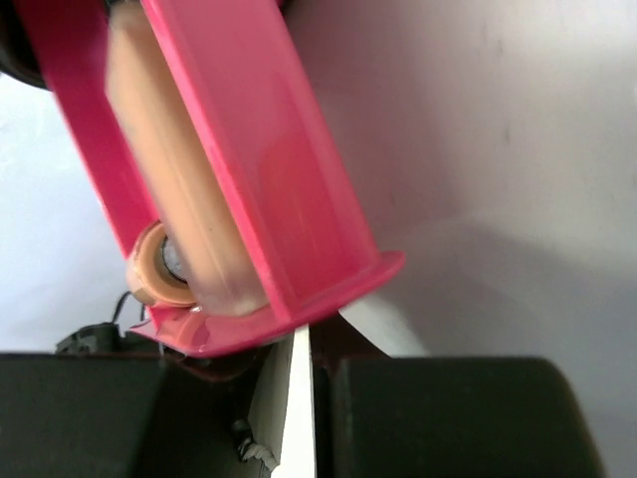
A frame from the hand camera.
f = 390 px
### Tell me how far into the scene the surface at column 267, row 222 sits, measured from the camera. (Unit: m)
Approx. 0.083 m

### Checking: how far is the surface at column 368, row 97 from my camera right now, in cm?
Approx. 15.3 cm

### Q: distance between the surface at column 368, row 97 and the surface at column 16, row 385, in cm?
Approx. 14.6 cm

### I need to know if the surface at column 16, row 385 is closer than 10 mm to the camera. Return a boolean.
False

